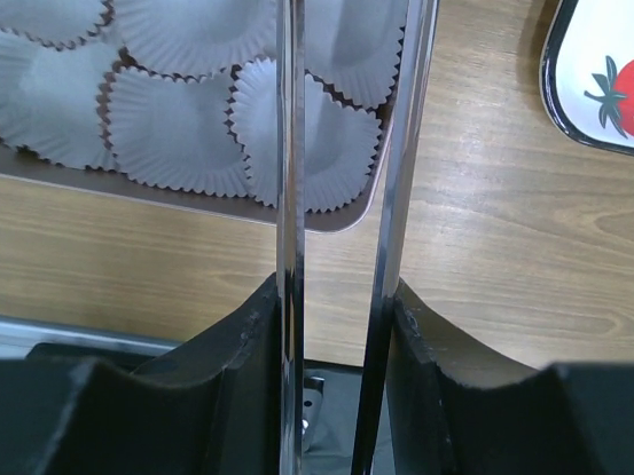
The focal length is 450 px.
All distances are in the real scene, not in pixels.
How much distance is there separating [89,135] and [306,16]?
114 millimetres

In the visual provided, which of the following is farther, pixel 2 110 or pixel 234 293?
pixel 234 293

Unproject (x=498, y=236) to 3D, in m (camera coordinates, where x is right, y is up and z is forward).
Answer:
(0.111, 0.001, 0.270)

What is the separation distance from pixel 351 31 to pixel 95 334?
250 millimetres

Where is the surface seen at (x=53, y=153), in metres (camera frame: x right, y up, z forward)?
(-0.123, 0.039, 0.213)

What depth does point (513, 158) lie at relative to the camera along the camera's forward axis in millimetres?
246

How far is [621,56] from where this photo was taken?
21.6cm

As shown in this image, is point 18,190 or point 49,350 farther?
point 49,350

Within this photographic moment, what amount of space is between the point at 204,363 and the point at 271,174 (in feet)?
0.486

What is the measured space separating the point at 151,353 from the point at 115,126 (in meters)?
0.168

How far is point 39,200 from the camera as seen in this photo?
0.261m

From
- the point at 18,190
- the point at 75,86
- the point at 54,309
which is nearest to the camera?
the point at 75,86

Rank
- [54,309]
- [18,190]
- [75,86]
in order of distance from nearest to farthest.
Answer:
[75,86]
[18,190]
[54,309]

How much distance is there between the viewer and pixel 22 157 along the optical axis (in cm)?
21.2

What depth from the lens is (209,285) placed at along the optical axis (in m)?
0.287

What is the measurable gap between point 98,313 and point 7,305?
2.20 inches

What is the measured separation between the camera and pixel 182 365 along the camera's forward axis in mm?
75

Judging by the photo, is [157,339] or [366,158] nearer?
[366,158]

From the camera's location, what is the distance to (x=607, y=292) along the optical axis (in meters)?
0.289

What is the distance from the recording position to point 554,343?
310 mm

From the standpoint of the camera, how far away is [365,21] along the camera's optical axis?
0.207 meters

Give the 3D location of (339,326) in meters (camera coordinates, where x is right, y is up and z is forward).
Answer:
(0.016, -0.060, 0.302)

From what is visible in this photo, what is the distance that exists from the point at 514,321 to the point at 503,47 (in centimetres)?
17.9
